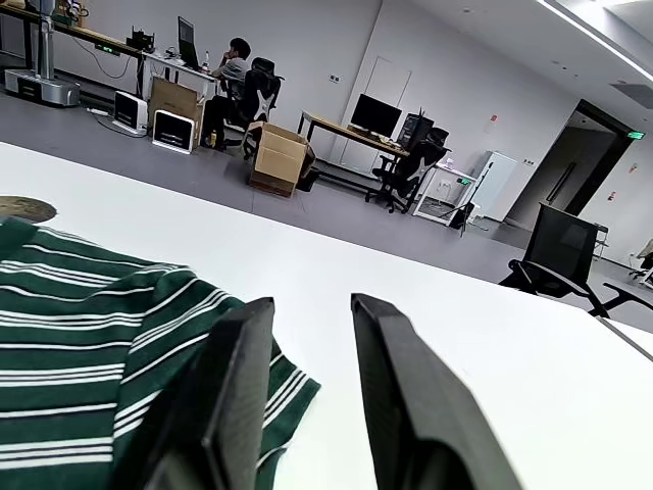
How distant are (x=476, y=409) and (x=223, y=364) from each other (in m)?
0.05

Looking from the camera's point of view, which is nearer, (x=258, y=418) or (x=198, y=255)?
(x=258, y=418)

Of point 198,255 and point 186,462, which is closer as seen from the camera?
point 186,462

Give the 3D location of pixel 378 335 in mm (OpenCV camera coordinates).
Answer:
(13, 15, 72)

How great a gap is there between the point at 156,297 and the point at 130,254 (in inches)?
3.03

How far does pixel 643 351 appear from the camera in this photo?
20.16 inches

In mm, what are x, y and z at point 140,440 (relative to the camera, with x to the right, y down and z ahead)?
(-31, 29, 53)

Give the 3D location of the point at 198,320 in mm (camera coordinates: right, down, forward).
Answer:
(-85, 35, 212)

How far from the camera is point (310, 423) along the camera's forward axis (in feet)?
0.62

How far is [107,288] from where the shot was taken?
220 mm

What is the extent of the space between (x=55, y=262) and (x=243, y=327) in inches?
9.09

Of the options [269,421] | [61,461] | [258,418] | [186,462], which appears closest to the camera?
[186,462]

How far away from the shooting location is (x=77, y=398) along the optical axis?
147 millimetres

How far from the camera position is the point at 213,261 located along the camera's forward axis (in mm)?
299

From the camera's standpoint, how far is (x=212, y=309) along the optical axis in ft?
0.73

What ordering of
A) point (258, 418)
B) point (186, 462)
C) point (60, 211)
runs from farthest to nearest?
point (60, 211)
point (258, 418)
point (186, 462)

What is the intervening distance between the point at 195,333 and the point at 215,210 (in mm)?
223

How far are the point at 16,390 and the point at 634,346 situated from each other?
775 millimetres

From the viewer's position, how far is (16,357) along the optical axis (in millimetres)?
153

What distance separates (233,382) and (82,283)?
8.63 inches

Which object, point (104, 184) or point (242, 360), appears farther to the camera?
point (104, 184)

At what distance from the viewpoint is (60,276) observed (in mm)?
217

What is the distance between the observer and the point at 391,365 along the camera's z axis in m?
0.06
